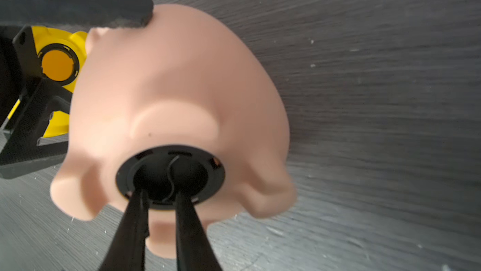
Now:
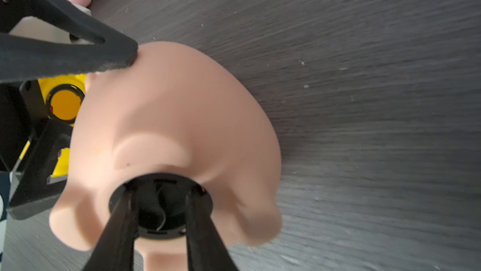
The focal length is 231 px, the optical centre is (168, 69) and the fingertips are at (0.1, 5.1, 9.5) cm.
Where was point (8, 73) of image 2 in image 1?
[5, 14]
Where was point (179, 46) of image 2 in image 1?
[196, 11]
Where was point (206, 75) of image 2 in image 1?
[226, 44]
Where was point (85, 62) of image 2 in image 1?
[95, 14]
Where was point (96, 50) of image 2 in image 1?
[108, 2]
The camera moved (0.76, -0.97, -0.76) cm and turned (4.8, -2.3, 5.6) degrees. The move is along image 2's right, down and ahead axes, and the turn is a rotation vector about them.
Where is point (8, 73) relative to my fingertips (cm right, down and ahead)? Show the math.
Same point in image 1: (5, 14)
Lens distortion: small, but non-square pixels can throw off triangulation
Estimated depth ≈ 8.4 cm
Right of the camera = (x - centre x) · depth / focal length = (8 - 168) · 8.4 / 231 = -5.8 cm
Down from the camera = (y - centre y) · depth / focal length = (73 - 69) · 8.4 / 231 = 0.1 cm
From the fingertips = (right, down, depth) - fingertips = (-5.8, 0.1, 8.4) - (0.1, 5.1, 9.5) = (-5.9, -5.0, -1.1) cm
Would the fingertips close on that exact spot? no
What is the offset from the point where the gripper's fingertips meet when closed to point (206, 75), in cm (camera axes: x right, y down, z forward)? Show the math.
Same point in image 1: (226, 44)
Lens distortion: small, but non-square pixels can throw off triangulation
Estimated depth ≈ 10.4 cm
Right of the camera = (x - centre x) · depth / focal length = (206 - 168) · 10.4 / 231 = 1.7 cm
Down from the camera = (y - centre y) · depth / focal length = (75 - 69) · 10.4 / 231 = 0.3 cm
From the fingertips = (right, down, depth) - fingertips = (1.7, 0.3, 10.4) - (0.1, 5.1, 9.5) = (1.6, -4.8, 0.9) cm
Would the fingertips close on that exact spot? no
